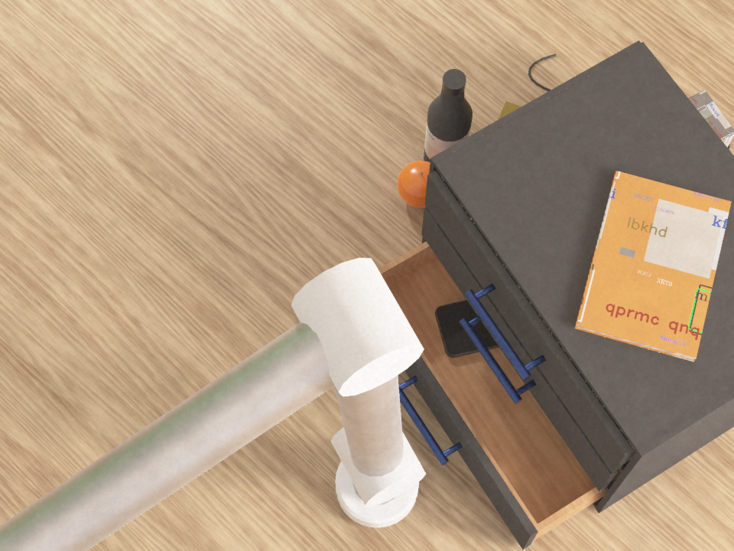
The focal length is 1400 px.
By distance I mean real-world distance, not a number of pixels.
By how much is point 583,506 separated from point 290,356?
721 millimetres

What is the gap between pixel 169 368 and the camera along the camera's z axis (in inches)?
74.05

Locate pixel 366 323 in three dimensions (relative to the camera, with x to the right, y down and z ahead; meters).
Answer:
(0.000, 0.040, 1.157)

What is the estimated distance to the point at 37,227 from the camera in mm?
1956

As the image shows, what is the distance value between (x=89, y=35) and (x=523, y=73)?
2.108 feet

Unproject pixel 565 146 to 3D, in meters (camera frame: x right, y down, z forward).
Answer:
(0.237, -0.154, 1.669)

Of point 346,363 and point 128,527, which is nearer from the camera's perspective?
point 346,363

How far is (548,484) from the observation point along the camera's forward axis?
1813 mm

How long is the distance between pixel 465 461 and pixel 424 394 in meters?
0.102

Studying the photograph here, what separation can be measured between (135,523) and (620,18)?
1.014 metres

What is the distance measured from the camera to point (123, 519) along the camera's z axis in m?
1.224

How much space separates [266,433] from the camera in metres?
1.848

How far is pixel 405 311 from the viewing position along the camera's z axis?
1900mm

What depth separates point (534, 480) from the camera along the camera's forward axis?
71.45 inches

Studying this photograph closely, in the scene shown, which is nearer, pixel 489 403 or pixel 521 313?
pixel 521 313

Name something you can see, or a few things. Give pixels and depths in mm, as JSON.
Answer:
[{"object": "book", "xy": [654, 266], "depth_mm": 1601}]

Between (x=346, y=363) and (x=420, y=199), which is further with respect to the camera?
(x=420, y=199)

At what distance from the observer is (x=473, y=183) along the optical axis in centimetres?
165.1
